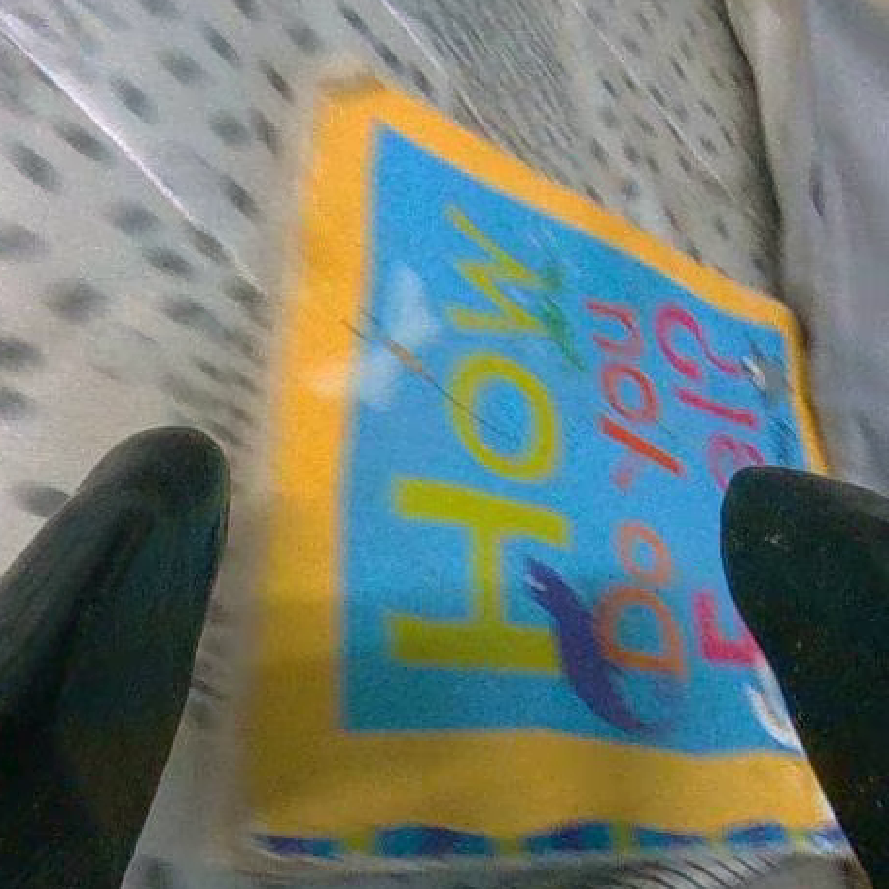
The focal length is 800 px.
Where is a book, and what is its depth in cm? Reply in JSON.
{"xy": [559, 553], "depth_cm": 15.6}
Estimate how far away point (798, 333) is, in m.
0.248
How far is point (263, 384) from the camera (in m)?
0.139
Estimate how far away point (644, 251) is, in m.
0.215
